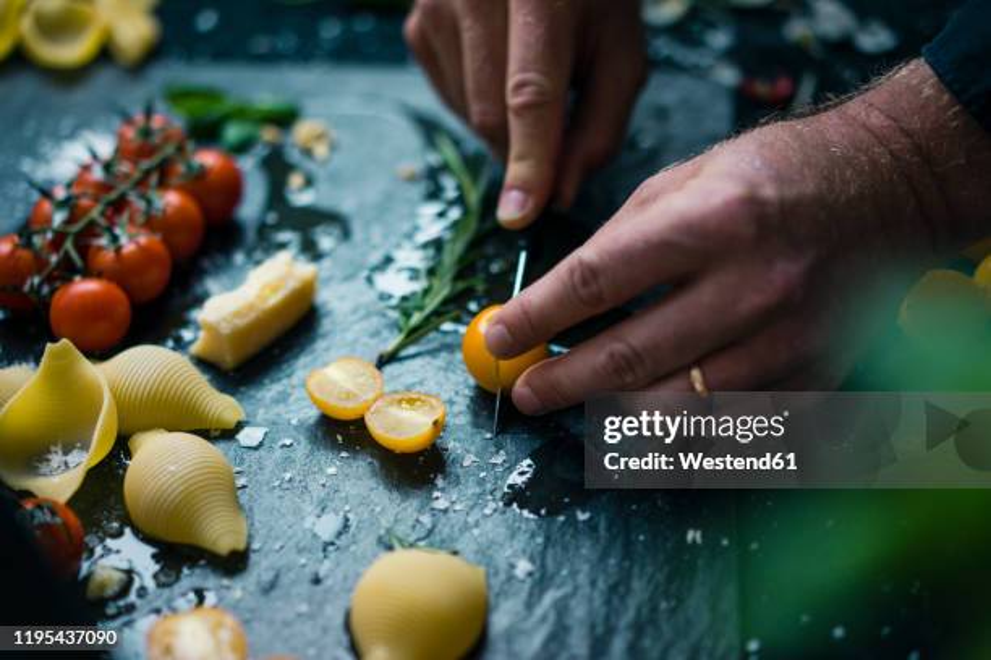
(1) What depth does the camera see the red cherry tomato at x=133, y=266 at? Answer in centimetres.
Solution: 50.8 centimetres
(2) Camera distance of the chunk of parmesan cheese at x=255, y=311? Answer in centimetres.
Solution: 49.5 centimetres
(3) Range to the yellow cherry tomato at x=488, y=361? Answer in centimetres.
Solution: 46.8 centimetres
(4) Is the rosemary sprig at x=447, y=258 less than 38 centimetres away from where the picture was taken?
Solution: no
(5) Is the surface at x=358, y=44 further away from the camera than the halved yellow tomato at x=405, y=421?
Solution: yes
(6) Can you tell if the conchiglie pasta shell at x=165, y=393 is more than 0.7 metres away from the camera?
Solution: no
